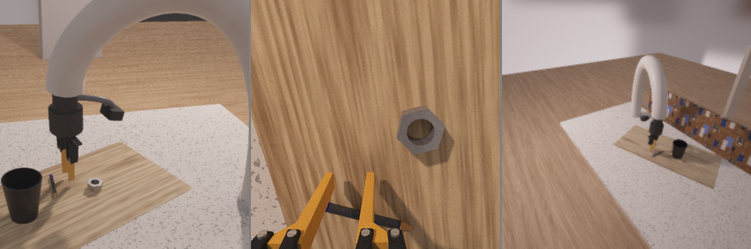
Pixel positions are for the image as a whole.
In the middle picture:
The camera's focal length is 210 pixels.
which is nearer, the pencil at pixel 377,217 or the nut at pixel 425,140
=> The nut
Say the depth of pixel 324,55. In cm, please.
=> 16.1 cm
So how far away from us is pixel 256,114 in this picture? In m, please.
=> 0.179 m
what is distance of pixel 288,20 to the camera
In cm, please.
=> 15.8 cm
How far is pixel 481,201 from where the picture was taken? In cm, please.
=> 18.0 cm
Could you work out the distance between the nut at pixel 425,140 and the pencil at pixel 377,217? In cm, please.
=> 8.4 cm
